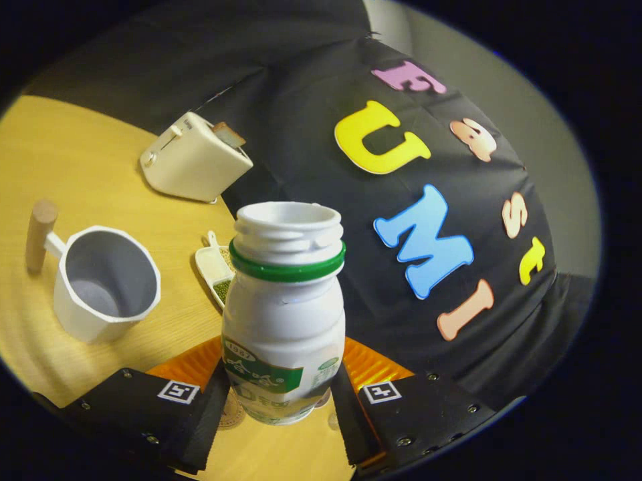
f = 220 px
dist the surface at (208, 153) to the surface at (424, 172)?
approximately 73.0 cm
dist the surface at (459, 285) to the surface at (190, 294)?
approximately 83.6 cm
dist the surface at (124, 224) to the surface at (376, 183)?
approximately 75.1 cm
